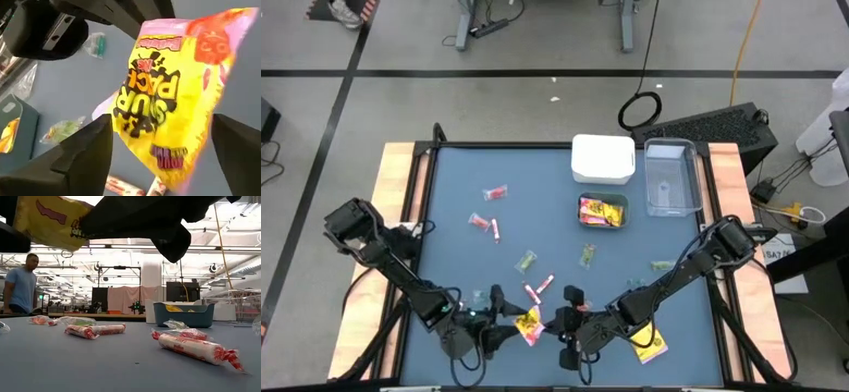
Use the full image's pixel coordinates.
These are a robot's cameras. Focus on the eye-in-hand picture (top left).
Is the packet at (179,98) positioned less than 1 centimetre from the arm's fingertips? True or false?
false

